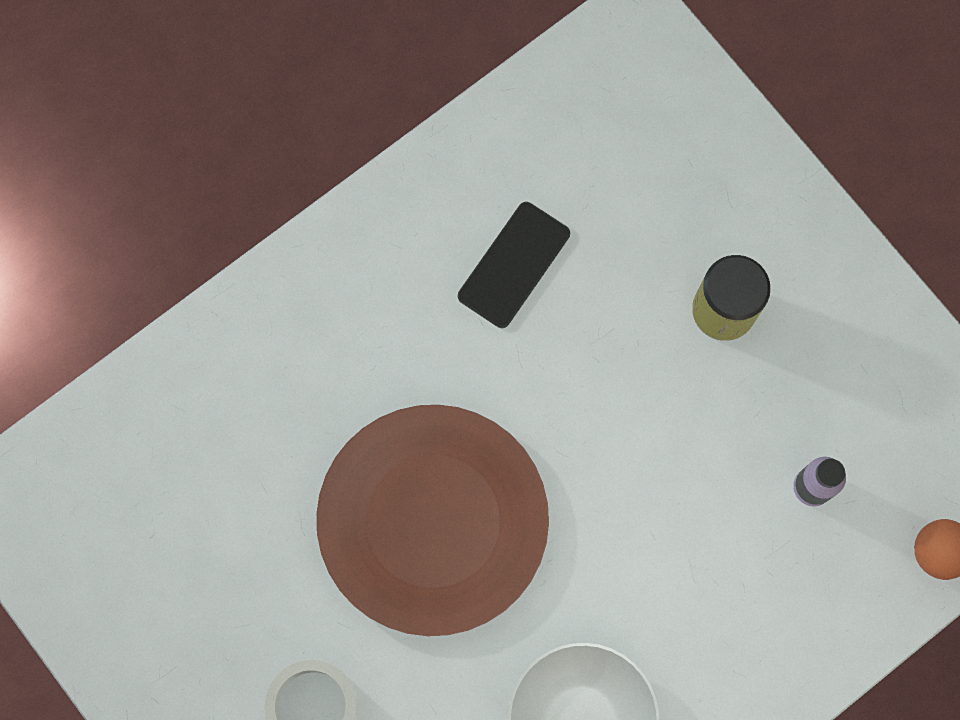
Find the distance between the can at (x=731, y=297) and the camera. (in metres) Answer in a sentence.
From the viewpoint of this photo, the can at (x=731, y=297) is 2.02 m away.

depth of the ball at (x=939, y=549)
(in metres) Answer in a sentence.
From where the picture was taken, the ball at (x=939, y=549) is about 2.02 m away.

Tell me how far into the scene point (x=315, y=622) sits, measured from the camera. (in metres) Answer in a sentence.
Looking through the camera, point (x=315, y=622) is about 2.06 m away.

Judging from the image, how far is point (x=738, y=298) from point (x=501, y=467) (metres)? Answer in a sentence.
In the real scene, point (x=738, y=298) and point (x=501, y=467) are separated by 0.32 m, point to point.

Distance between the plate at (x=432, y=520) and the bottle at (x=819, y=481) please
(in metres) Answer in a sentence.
The distance of the plate at (x=432, y=520) from the bottle at (x=819, y=481) is about 0.43 m.

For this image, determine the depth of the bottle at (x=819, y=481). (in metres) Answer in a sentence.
The depth of the bottle at (x=819, y=481) is 1.99 m.

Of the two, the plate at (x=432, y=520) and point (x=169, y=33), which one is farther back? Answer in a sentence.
Between the plate at (x=432, y=520) and point (x=169, y=33), the greater distance from the camera belongs to point (x=169, y=33).

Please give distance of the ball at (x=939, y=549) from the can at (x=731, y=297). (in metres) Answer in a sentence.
The ball at (x=939, y=549) and the can at (x=731, y=297) sit about 0.35 m from each other.

